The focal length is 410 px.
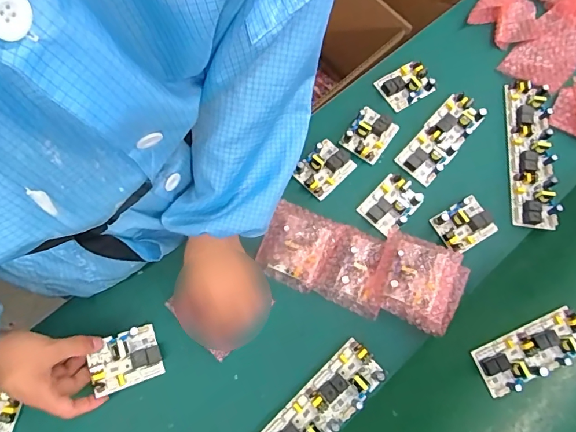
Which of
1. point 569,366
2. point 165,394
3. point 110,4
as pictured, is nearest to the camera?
point 110,4

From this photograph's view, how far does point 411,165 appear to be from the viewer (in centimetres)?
61.7

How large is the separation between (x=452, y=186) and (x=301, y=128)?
0.963 feet

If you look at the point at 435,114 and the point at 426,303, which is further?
the point at 435,114

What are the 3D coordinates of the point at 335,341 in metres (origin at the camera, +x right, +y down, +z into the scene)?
(0.063, 0.167, 0.549)

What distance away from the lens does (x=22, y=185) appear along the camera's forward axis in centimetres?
24.9

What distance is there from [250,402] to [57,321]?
259mm

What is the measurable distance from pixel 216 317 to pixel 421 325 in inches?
10.15

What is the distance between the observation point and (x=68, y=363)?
19.14 inches

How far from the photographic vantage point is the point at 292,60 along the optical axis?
1.188 feet

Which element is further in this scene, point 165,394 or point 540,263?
point 540,263

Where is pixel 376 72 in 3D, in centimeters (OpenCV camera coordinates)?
(14.6, -23.6, 68.1)

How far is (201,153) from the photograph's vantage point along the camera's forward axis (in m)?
0.397

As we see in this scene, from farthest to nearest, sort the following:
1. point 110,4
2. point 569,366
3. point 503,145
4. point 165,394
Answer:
point 503,145 → point 569,366 → point 165,394 → point 110,4

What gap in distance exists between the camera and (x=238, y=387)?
52.6cm

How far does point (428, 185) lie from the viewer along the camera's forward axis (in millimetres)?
620

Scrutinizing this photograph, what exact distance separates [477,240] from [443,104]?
0.223 m

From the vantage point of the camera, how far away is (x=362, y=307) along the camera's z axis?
0.545 metres

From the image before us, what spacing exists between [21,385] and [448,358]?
50.8 cm

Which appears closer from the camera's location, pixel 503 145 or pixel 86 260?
pixel 86 260

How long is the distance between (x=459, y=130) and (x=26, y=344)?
63.8 cm

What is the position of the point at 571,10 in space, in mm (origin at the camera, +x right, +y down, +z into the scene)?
(494, -359, 724)

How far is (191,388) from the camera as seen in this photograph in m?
0.519
